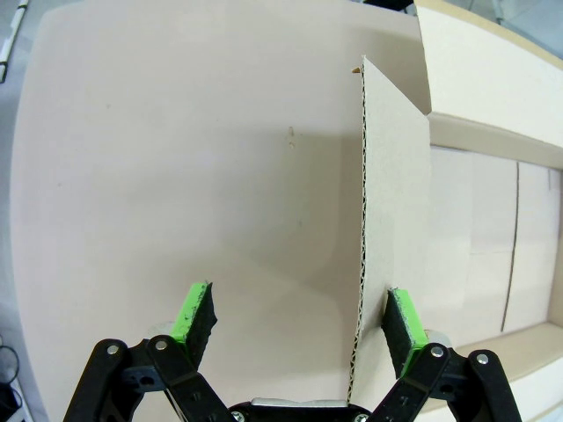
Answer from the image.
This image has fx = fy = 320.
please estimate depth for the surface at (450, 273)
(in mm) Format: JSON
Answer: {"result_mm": 327}
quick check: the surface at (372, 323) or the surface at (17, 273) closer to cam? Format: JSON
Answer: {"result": "surface at (372, 323)"}
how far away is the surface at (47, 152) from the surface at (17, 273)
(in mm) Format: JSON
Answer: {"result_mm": 146}
